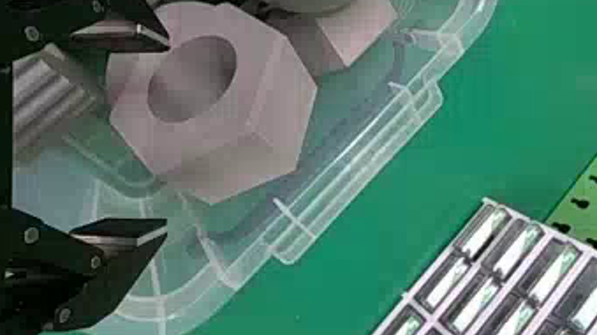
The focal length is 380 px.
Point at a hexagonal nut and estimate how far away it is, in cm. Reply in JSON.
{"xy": [212, 111], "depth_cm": 16.8}
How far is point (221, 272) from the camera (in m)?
0.185
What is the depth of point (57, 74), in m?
0.159
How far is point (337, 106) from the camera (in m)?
0.231
